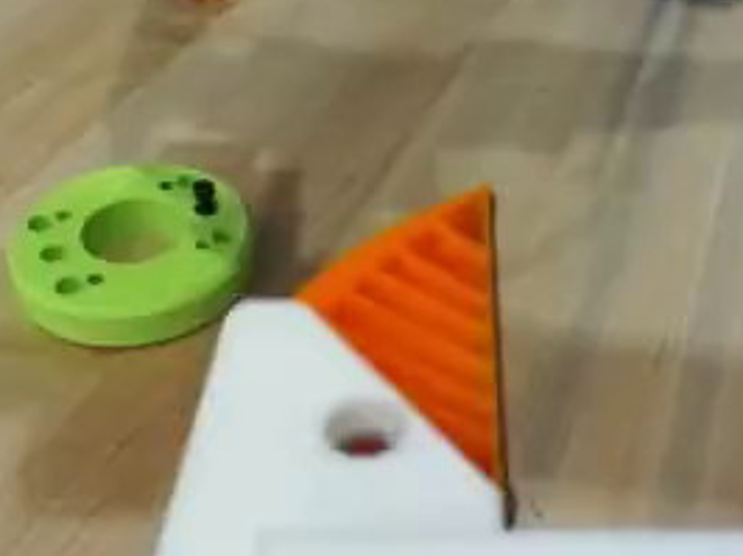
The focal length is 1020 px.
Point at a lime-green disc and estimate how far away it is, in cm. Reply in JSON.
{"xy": [132, 241], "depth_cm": 40.0}
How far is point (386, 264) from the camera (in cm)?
17.1
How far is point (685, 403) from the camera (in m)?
0.37
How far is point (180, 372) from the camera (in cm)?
35.6
